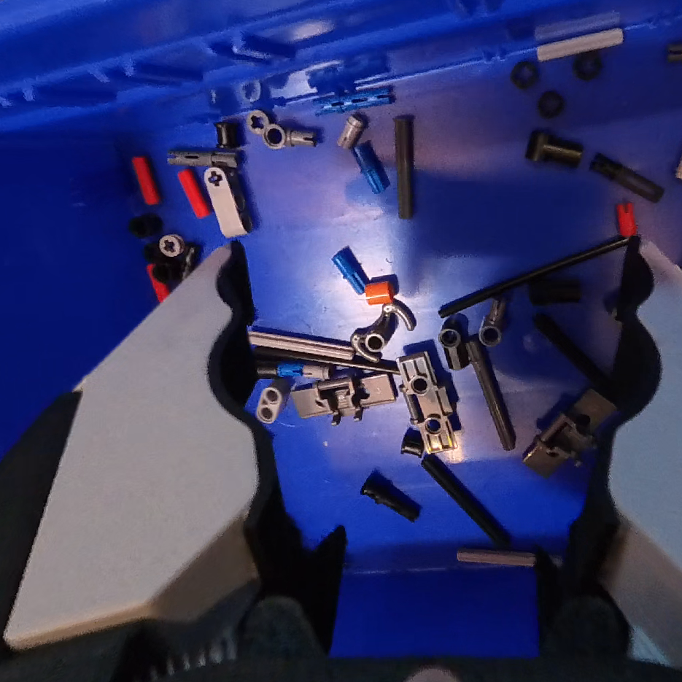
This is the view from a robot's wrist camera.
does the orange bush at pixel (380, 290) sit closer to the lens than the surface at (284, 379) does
Yes
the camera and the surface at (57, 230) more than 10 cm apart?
Yes
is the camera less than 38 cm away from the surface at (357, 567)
Yes
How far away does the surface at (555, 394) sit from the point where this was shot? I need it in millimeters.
196 mm
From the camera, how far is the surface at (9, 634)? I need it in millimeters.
67 mm
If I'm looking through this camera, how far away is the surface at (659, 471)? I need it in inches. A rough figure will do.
3 in
